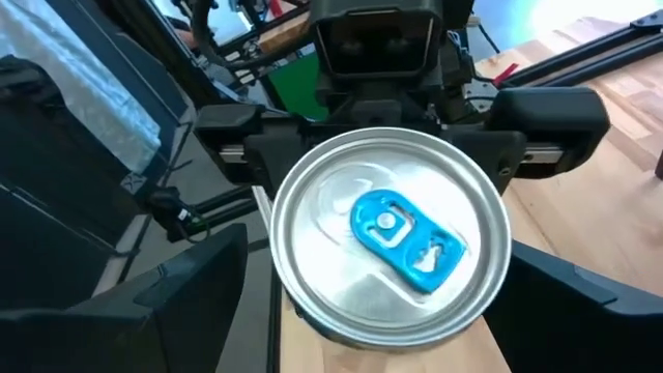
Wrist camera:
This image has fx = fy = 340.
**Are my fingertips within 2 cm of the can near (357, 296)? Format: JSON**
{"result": false}

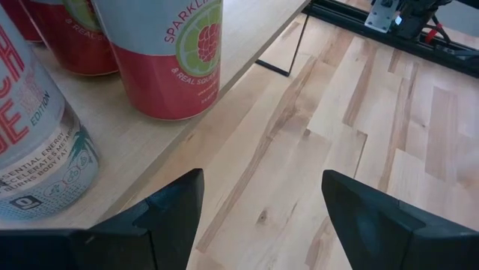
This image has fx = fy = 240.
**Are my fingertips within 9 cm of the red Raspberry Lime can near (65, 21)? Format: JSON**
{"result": false}

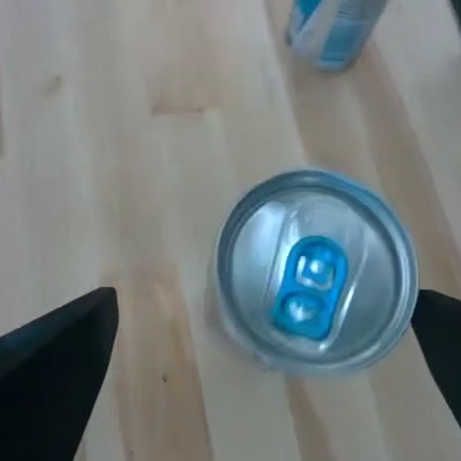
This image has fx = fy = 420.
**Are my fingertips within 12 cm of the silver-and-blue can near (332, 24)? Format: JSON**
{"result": false}

